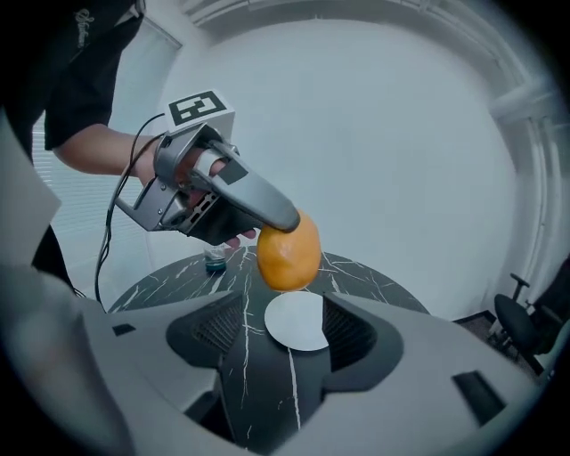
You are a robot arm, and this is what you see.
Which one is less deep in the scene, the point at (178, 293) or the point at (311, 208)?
point at (178, 293)

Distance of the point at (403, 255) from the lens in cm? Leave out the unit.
62.0

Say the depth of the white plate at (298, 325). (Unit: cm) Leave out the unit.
22.2

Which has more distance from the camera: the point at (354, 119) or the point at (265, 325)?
point at (354, 119)

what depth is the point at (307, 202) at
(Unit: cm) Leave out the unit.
69.3

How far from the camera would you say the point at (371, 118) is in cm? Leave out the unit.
53.5

